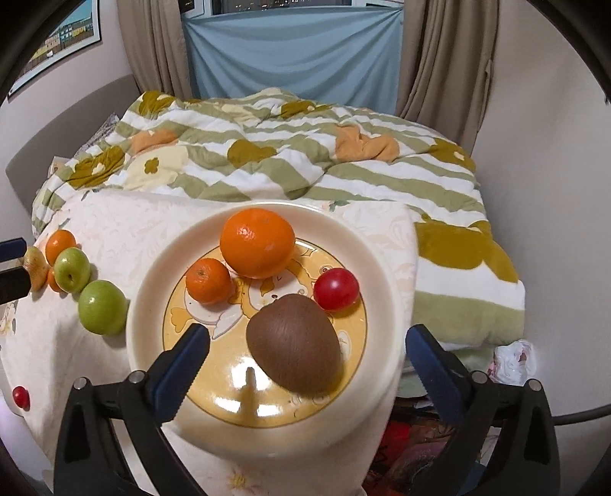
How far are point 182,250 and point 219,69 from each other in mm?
1573

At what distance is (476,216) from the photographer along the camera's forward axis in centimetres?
47.2

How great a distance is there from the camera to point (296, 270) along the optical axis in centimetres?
19.5

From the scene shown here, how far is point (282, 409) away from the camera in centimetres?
13.1

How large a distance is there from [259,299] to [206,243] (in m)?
0.07

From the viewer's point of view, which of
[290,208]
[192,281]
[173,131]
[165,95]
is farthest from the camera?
[165,95]

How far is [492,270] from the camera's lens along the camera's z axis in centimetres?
29.0

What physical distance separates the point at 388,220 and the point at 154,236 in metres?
0.26

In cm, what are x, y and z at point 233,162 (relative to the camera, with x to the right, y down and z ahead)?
(-21.0, -28.5, 61.5)

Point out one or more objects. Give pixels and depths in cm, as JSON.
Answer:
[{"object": "red cherry tomato", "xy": [336, 288], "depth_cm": 15.8}, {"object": "small tangerine", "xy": [208, 281], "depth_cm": 15.7}, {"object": "cream plate", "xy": [382, 267], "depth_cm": 16.2}, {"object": "brown kiwi", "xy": [293, 343], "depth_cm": 12.1}]

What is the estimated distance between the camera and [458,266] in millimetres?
317

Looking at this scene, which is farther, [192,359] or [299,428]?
[299,428]

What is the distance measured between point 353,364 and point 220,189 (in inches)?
18.12

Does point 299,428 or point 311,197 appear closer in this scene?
point 299,428

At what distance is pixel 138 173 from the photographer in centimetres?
61.7

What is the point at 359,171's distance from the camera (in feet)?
2.04

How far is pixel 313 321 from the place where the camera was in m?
0.13

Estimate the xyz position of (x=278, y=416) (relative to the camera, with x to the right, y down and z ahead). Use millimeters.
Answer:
(-18, 101, 128)
